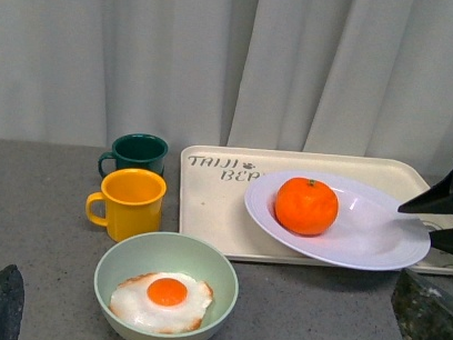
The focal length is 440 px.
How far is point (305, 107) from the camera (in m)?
0.697
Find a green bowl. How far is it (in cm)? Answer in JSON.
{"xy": [160, 250], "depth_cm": 46.7}
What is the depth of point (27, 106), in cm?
71.7
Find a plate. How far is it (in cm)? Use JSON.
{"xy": [370, 238], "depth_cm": 56.9}
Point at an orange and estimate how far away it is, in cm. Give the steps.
Pixel: (305, 202)
Endpoints: (277, 197), (335, 216)
Apparent size = sqrt((335 - 277)^2 + (216 - 197)^2) = 61 px
Real size ≈ 7.2 cm
Depth = focal length * real size / apparent size = 440 * 7.2 / 61 = 51.9 cm
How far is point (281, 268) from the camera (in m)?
0.520
